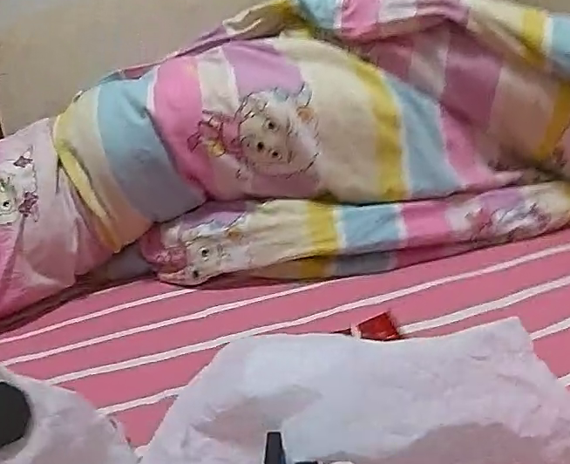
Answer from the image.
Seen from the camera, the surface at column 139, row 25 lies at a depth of 158.1 centimeters.
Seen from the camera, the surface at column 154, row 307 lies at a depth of 58.2 centimeters.
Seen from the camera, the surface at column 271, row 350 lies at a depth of 13.7 centimeters.
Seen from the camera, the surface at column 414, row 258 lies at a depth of 59.7 centimeters.
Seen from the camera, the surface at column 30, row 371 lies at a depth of 48.2 centimeters.
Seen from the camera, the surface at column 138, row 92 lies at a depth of 59.6 centimeters.
